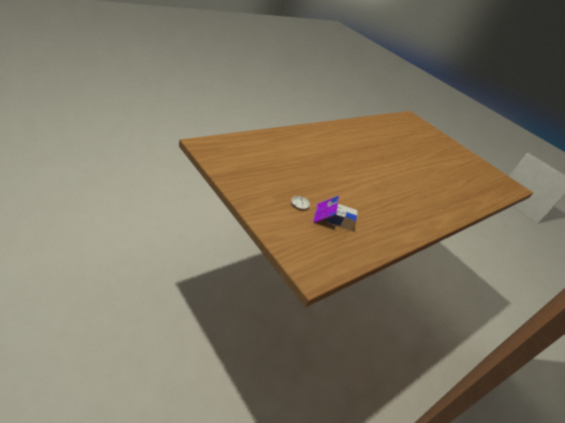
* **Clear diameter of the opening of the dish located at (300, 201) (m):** 0.05
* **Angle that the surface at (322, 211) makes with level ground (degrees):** 47
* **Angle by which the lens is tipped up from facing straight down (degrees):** 51
